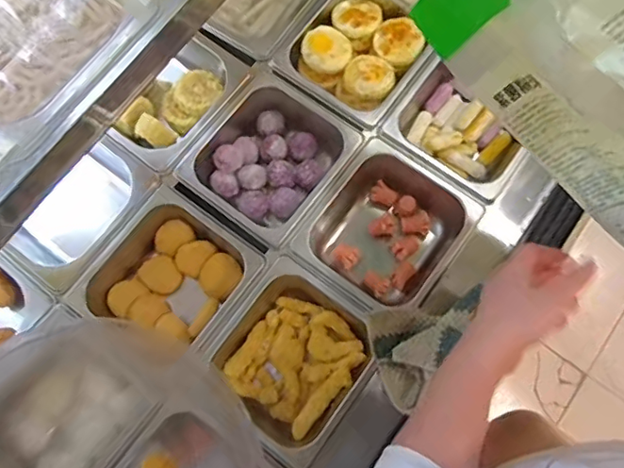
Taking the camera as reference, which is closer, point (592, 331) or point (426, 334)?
point (426, 334)

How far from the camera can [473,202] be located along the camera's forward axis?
62.0 centimetres

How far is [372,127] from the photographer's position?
0.650 m

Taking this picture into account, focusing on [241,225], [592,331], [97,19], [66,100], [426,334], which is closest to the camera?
[66,100]

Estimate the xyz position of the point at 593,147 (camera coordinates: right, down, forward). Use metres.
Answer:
(0.212, -0.065, 0.417)

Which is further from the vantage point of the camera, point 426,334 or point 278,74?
point 278,74

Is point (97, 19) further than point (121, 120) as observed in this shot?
No

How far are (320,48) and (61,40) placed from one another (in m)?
0.324

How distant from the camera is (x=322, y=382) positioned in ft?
1.990

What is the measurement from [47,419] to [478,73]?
22.23 inches

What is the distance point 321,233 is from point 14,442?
1.312 ft

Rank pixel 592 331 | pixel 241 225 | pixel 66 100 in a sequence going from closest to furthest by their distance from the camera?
pixel 66 100 → pixel 241 225 → pixel 592 331

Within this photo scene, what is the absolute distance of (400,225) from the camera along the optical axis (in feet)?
2.214

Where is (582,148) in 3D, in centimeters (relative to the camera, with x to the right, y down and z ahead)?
(20.8, -6.6, 42.7)

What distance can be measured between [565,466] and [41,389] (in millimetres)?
532

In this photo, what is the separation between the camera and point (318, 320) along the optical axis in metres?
0.619

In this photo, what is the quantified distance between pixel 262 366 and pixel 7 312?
1.043 feet

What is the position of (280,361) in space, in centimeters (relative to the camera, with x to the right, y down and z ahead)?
(-3.6, 14.4, 62.3)

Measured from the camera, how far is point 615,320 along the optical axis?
1282mm

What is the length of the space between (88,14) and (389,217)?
0.379 m

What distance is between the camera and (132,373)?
56.5 centimetres

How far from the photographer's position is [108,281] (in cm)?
64.8

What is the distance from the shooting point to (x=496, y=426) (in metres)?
0.789
